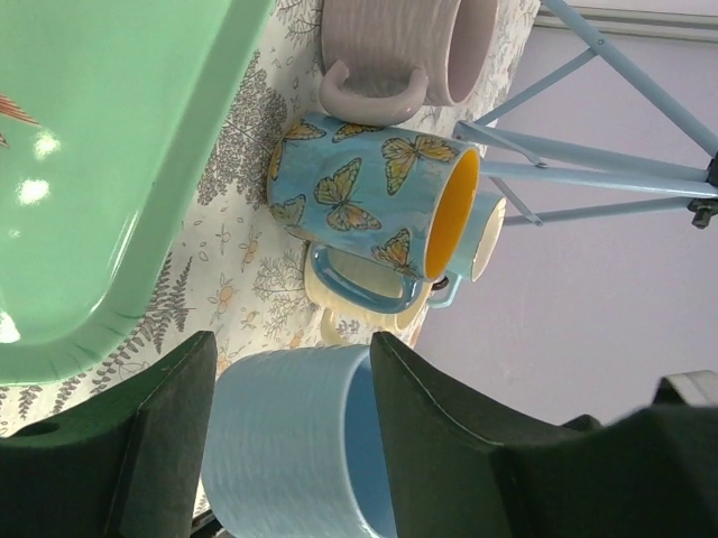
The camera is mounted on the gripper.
In image terms, the vertical direction the blue-handled mug @ x=484, y=224 must move to reach the light blue mug @ x=295, y=481 is down.
Best lateral move for the gripper to line up with the blue-handled mug @ x=484, y=224: right.
Horizontal move in the image needed to bring the light blue mug @ x=295, y=481 to the blue-handled mug @ x=484, y=224: right.
